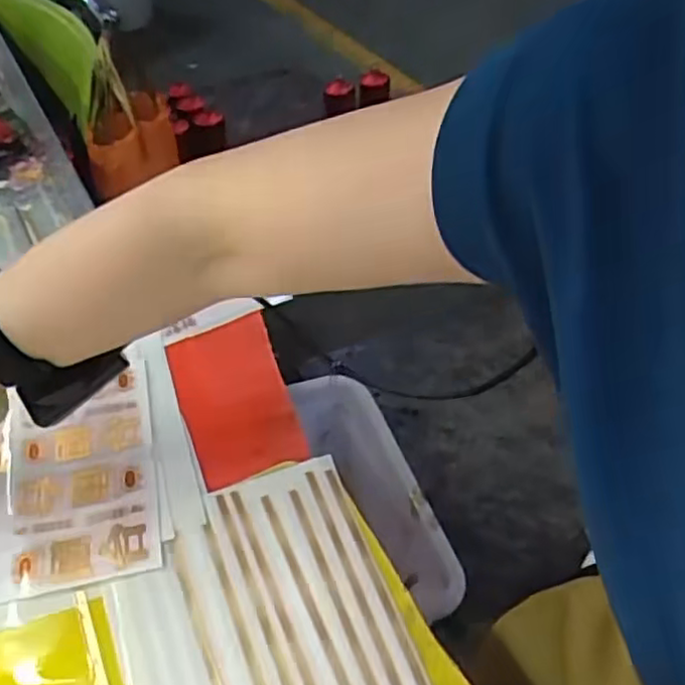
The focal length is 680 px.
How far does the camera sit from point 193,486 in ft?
1.456

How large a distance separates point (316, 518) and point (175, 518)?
0.092 m

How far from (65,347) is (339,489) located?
195mm

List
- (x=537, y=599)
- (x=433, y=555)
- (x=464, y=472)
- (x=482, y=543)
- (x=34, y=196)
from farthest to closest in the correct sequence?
1. (x=464, y=472)
2. (x=482, y=543)
3. (x=433, y=555)
4. (x=34, y=196)
5. (x=537, y=599)

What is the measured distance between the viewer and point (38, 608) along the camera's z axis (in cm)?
38.4

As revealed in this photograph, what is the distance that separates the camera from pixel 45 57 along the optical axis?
3.557ft

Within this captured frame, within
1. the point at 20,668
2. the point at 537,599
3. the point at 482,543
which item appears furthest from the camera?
the point at 482,543

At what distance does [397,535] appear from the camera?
3.301 feet

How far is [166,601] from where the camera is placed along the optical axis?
386 millimetres

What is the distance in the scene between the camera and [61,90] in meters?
1.078

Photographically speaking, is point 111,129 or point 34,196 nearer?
point 34,196

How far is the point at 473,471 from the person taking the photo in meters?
1.236

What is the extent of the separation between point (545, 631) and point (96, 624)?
12.17 inches

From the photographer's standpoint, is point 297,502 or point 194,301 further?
point 297,502

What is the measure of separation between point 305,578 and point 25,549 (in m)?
0.182

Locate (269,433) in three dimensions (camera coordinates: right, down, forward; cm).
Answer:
(-5.4, 6.8, 49.1)

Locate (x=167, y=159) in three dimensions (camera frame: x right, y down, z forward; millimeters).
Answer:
(-267, -273, 1046)

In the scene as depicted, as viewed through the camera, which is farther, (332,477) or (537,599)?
(537,599)

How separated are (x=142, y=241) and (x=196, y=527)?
0.637 feet

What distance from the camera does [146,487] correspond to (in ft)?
1.467

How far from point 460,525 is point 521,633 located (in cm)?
65.1

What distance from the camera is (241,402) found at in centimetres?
50.6

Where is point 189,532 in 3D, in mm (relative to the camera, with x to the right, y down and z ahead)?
(-98, 123, 422)
